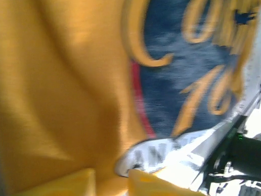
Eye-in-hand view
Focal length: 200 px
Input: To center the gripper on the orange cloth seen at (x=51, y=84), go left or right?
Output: With the gripper as reference, the orange cloth seen at (x=51, y=84) sits to the left.
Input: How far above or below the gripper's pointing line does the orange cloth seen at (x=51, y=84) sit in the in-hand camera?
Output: Aligning the fingers with the orange cloth seen at (x=51, y=84), as seen in the wrist camera, takes a vertical move of 1.9 inches up.
